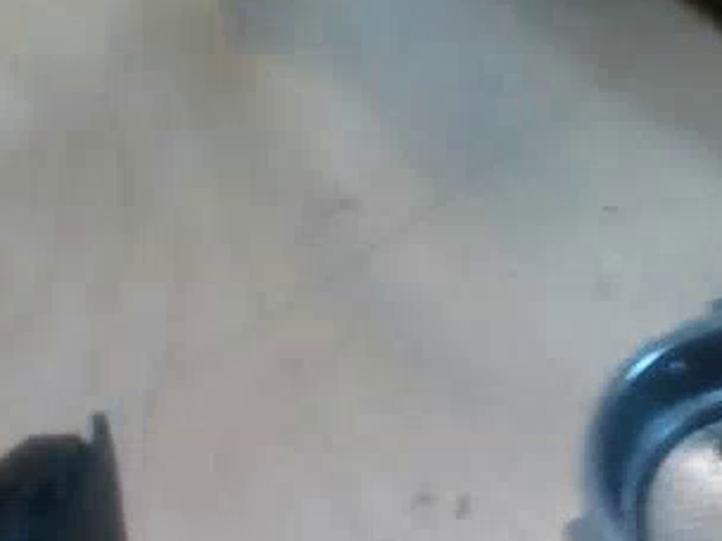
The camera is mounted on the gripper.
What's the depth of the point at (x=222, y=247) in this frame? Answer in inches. About 12.5 inches
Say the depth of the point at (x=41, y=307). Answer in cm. About 31.5 centimeters
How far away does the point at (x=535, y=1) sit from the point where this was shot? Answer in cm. About 34.9 centimeters
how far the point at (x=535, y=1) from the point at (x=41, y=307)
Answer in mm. About 136 millimeters
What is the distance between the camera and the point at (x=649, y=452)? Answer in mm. About 247 millimeters
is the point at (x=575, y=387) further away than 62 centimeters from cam No
